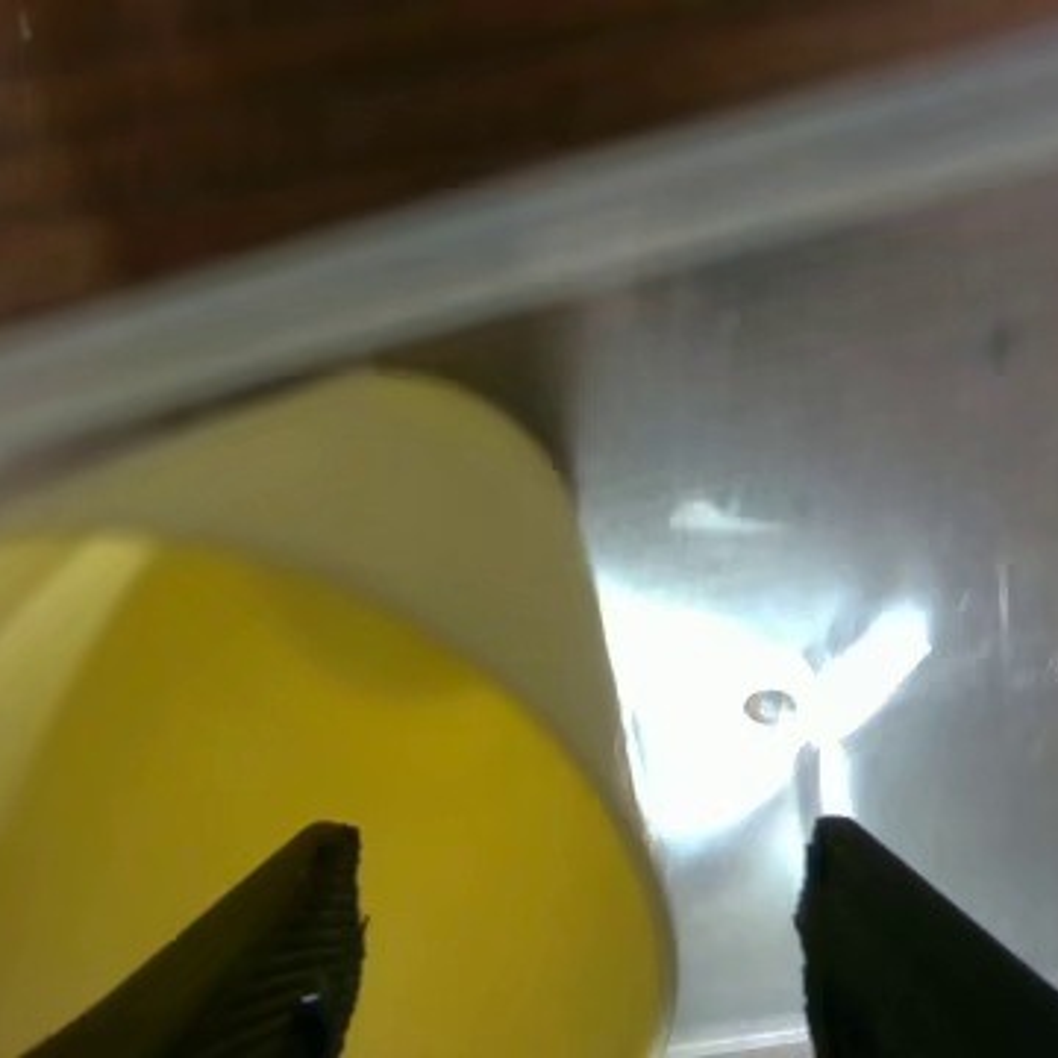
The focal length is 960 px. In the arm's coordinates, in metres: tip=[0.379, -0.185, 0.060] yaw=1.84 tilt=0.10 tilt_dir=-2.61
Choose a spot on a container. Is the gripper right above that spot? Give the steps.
Container: at (980, 348)
Going straight down, the gripper lands at: (566, 586)
Gap right in the image ≈ 0.061 m
Gap up in the image ≈ 0.041 m
Image right, in the arm's axes = (cos(yaw), sin(yaw)) = (cos(1.84), sin(1.84)) = (-0.266, 0.964)
Image up, in the arm's axes = (-sin(yaw), cos(yaw)) = (-0.964, -0.266)
Move = gap right × image right + gap up × image up = 0.061 × (-0.266, 0.964) + 0.041 × (-0.964, -0.266) = (-0.056, 0.048) m
Goal = tip + move = (0.379, -0.185) + (-0.056, 0.048) = (0.323, -0.137) m
Length of the move = √((-0.056)² + 0.048²) = 0.074 m
Lined up (within 0.02 m)? 0.074 ≥ 0.02, so no
